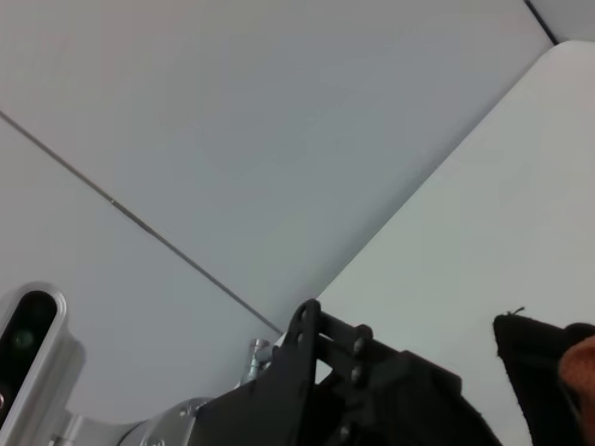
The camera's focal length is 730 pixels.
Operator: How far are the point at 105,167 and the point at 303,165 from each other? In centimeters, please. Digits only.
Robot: 17.5
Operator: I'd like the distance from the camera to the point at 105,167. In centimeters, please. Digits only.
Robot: 61.7
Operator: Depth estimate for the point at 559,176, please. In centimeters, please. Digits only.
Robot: 57.0
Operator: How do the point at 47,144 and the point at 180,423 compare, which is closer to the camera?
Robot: point at 180,423
